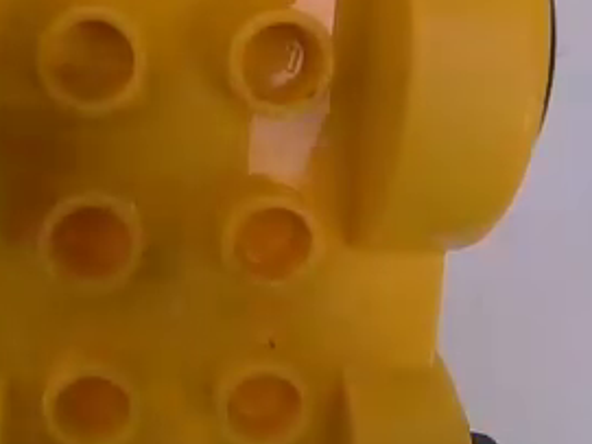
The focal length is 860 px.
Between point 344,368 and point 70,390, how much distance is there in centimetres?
2.6

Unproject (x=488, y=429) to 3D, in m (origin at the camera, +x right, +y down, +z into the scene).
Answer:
(0.039, 0.043, 0.186)

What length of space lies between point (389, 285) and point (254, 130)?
2.0 cm

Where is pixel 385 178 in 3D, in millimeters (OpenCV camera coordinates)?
(7, -4, 72)

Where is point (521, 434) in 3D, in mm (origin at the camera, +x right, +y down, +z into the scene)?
(46, 44, 187)

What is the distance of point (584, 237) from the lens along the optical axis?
0.588ft

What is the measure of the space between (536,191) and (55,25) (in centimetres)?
12.8

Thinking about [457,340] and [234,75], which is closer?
[234,75]

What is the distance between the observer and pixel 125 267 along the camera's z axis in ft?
0.24

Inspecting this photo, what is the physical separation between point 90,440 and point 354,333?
0.086ft

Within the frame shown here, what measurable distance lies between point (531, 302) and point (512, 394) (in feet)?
0.07

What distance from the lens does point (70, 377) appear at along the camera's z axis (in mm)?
74

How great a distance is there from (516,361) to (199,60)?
0.427 feet

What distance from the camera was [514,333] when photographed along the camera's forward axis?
7.16 inches

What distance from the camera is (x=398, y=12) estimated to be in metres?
0.07

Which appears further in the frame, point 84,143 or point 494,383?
point 494,383

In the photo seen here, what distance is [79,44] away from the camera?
68mm

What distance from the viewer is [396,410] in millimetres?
81

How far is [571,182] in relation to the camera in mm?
176

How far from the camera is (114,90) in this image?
6.9 centimetres
